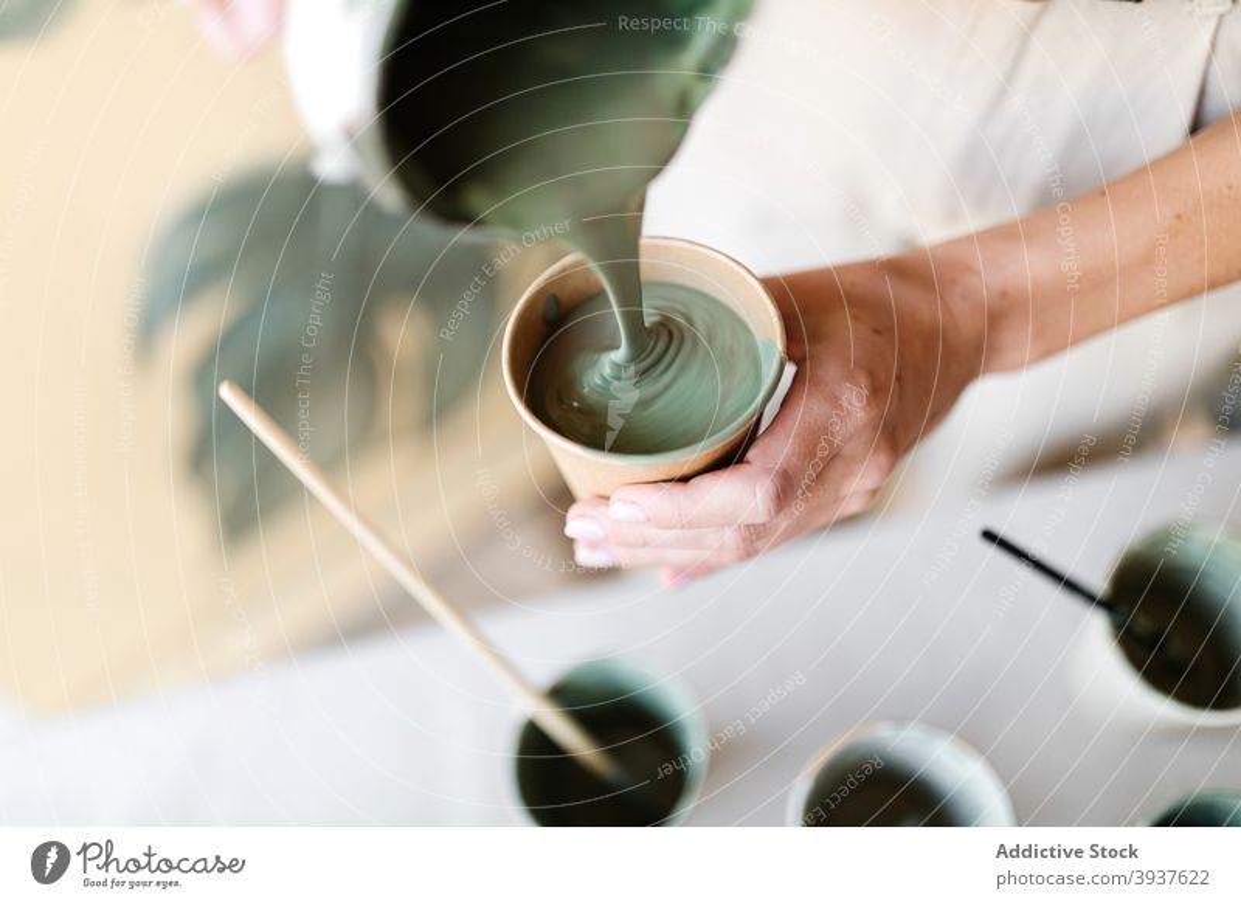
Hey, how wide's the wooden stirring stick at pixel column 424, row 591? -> 0.006 meters
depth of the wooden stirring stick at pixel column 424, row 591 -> 0.396 meters
